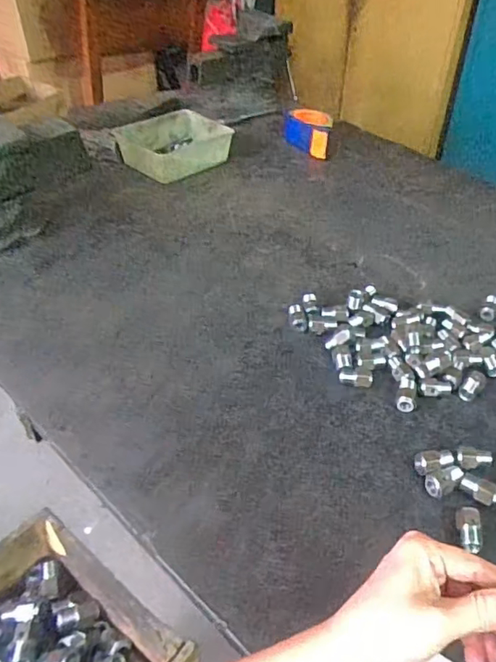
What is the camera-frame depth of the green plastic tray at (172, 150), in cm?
108.9
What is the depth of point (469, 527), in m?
0.54
